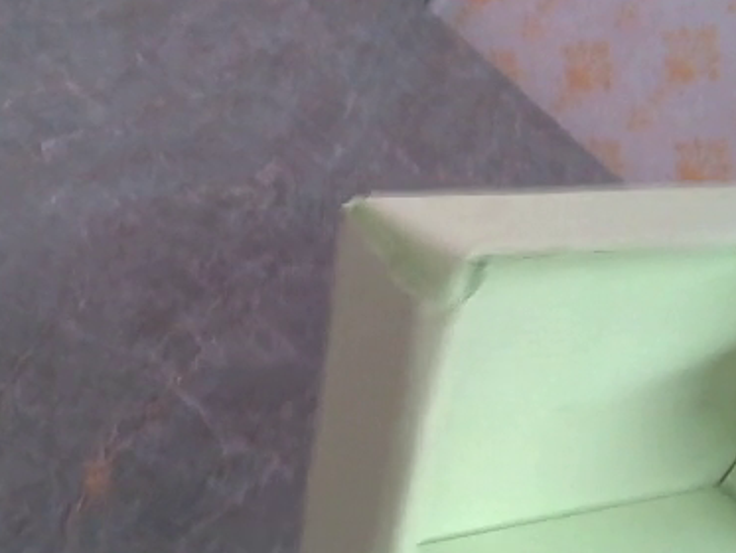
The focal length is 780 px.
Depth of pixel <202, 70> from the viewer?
around 21.7in
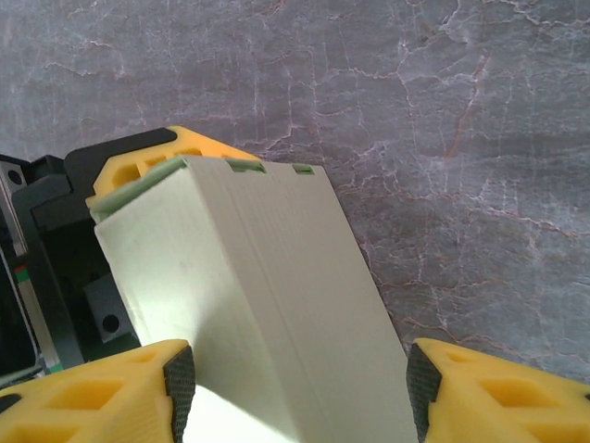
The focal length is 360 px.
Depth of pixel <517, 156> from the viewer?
around 5.4in
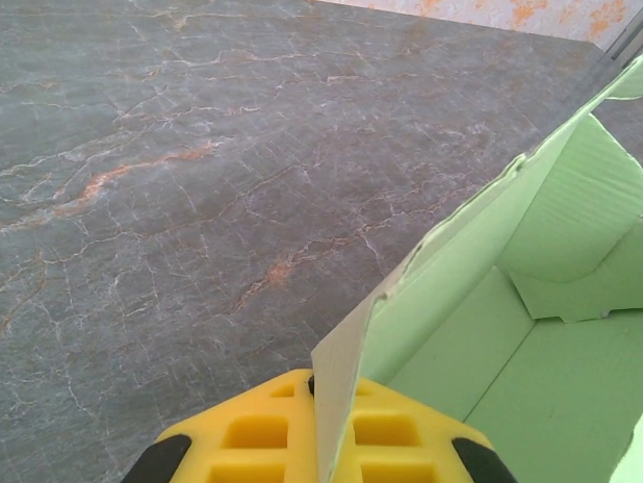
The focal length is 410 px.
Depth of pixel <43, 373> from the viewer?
around 6.5in
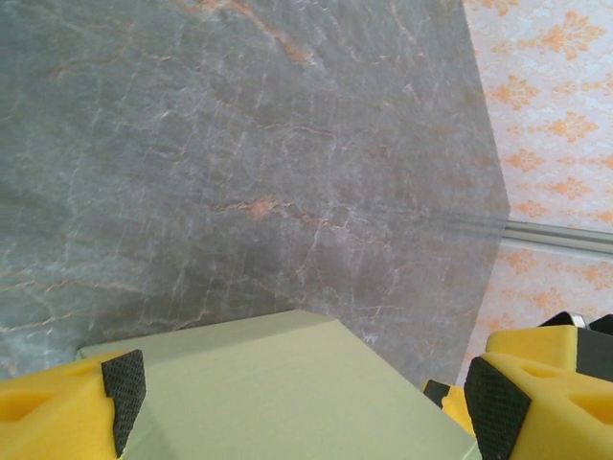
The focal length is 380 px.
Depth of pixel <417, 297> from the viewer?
around 17.7in
